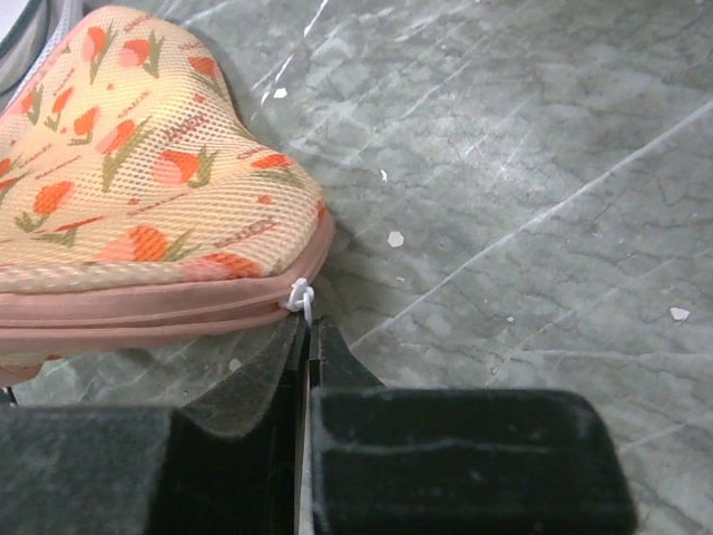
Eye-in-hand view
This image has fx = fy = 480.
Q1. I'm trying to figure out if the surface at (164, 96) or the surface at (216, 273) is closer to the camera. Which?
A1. the surface at (216, 273)

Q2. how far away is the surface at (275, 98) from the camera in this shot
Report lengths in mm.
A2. ~254 mm

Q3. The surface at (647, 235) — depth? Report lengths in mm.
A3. ~156 mm

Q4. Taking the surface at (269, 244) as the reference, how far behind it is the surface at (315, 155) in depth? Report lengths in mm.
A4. ~73 mm

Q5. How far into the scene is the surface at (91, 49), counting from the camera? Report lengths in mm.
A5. ~293 mm

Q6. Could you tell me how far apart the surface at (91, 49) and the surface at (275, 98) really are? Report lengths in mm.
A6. ~138 mm

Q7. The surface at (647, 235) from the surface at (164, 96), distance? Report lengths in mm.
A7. ~233 mm

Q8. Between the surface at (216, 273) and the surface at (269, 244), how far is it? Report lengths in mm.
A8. ~20 mm

